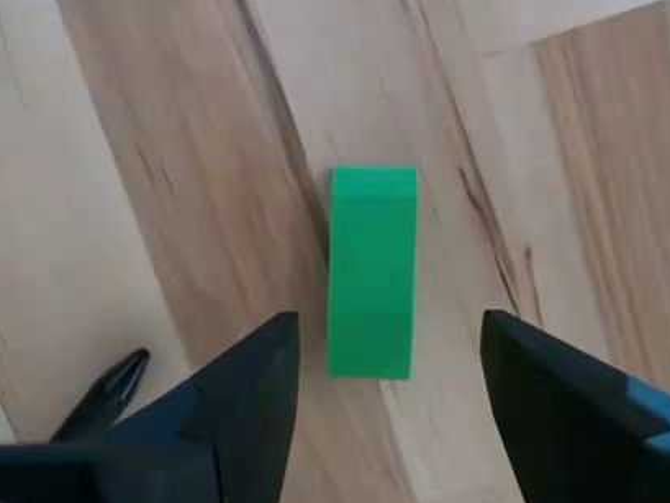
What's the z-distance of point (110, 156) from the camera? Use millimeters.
127 millimeters
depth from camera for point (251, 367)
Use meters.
0.079 meters
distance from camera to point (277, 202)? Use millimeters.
126 millimeters
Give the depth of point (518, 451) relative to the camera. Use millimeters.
89 millimeters
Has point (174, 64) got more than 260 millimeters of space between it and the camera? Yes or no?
no
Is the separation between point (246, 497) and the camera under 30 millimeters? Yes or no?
no
